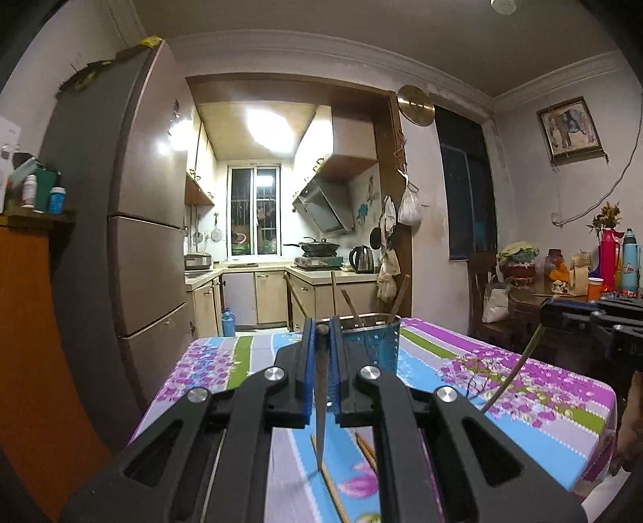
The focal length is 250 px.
(1) From this vantage point, how far off is the spot at pixel (x=383, y=157)?
[1] 4.2 metres
[2] 6.8 metres
[3] 2.6 metres
[4] 1.6 metres
Solution: [4]
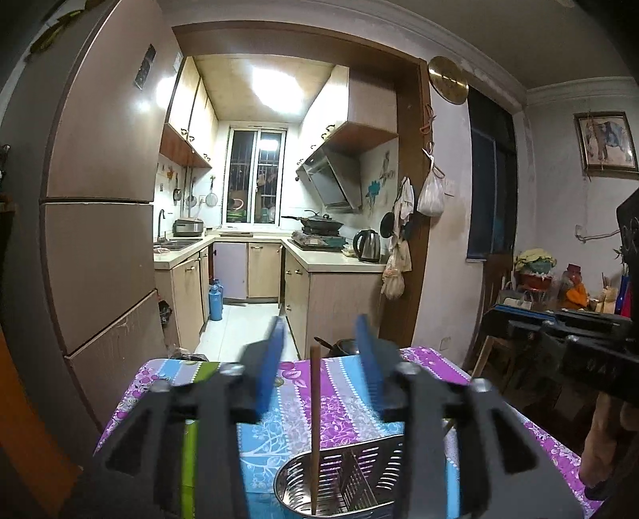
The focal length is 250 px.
(2) From this vantage point, how far off is the spot at pixel (x=472, y=329)?
[1] 2.5 metres
[2] 0.9 metres
[3] 1.5 metres
Solution: [3]
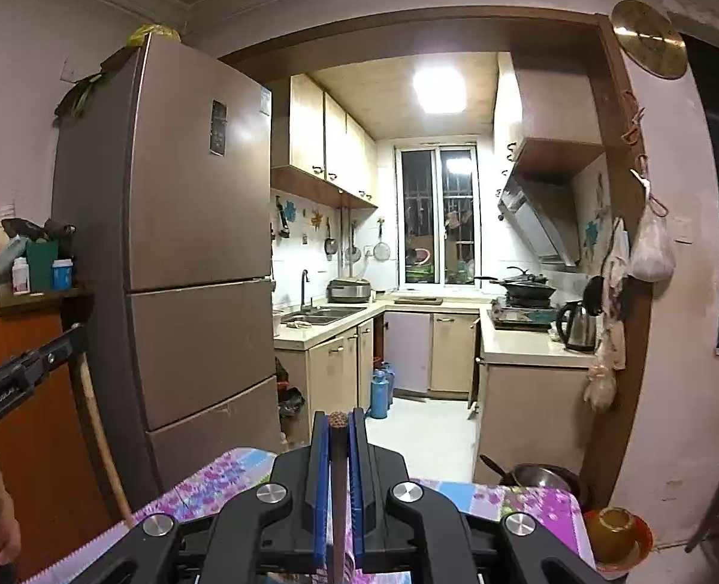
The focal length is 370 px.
(3) From this vantage point, how far off is the spot at pixel (x=609, y=425)?
[1] 0.5 metres
[2] 1.1 metres
[3] 0.2 metres
Solution: [2]
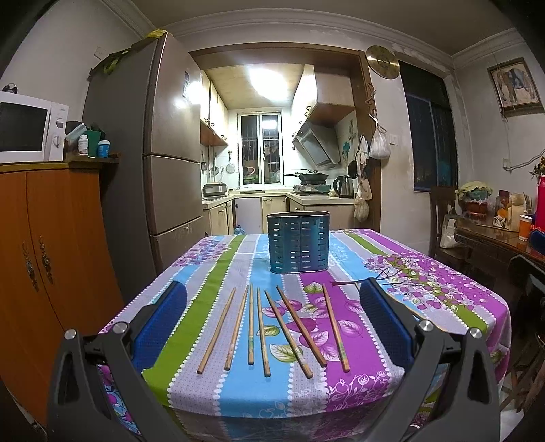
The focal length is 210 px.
(4) From this vantage point, how far off is the spot at pixel (x=192, y=171)?
[1] 0.6 metres
[2] 1.2 metres
Solution: [2]
